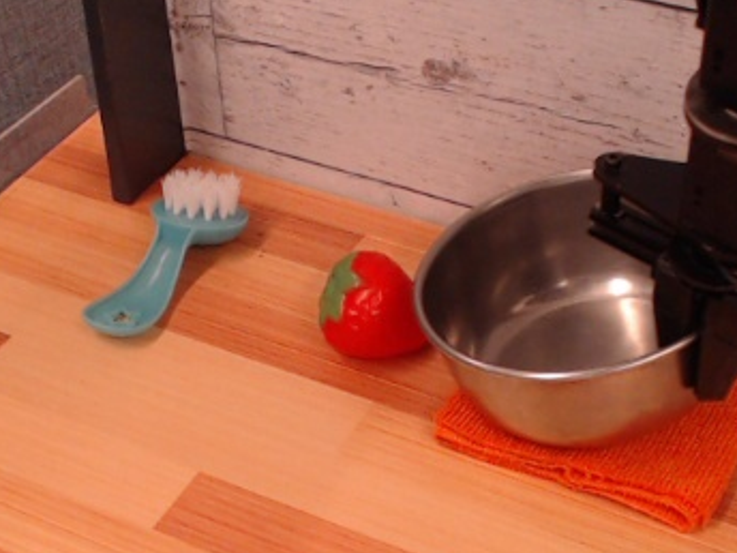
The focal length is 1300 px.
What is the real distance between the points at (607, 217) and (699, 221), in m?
0.044
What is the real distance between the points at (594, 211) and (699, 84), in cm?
7.5
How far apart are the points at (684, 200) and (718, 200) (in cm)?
1.3
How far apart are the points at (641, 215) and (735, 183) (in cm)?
5.8
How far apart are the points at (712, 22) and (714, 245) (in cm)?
7.0
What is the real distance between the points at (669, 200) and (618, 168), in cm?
2.2
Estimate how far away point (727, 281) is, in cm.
40.3
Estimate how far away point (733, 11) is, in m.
0.332
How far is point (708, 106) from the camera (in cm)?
35.5
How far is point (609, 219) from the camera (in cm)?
42.4
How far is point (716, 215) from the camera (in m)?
0.380
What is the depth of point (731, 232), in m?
0.380
